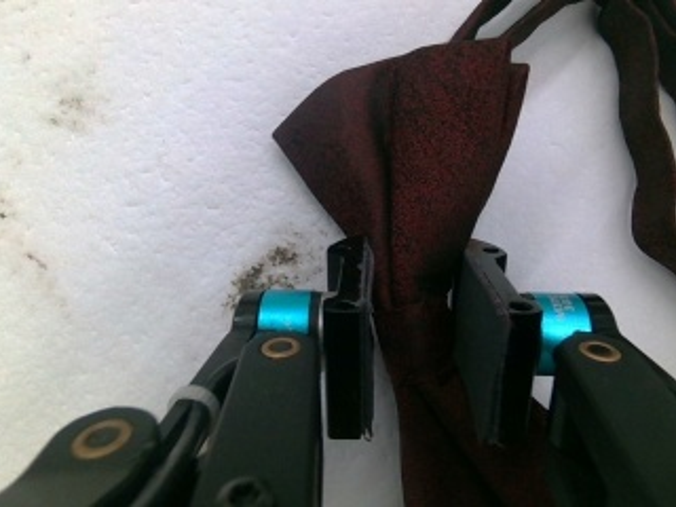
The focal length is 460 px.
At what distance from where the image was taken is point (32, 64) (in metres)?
0.130

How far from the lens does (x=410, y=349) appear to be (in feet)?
0.301

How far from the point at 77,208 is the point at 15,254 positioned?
2.1cm

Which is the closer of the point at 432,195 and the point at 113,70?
the point at 432,195

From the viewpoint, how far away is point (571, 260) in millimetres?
109

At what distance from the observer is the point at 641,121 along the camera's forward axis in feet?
0.323

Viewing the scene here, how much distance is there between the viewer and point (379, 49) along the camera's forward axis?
0.118 metres

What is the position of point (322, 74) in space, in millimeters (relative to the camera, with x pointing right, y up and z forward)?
(-4, 46, 120)

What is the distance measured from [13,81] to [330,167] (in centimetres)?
10.0

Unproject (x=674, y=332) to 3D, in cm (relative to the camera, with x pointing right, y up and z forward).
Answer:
(8.2, -1.9, 10.6)

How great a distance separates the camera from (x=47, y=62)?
0.424 ft

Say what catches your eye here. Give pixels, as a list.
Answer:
- dark red bow tie [417,136]

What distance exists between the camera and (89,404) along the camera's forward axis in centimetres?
12.2

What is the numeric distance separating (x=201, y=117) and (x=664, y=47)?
109 millimetres

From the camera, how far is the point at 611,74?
0.110 metres

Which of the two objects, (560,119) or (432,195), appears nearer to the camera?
(432,195)

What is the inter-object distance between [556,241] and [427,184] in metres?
0.046
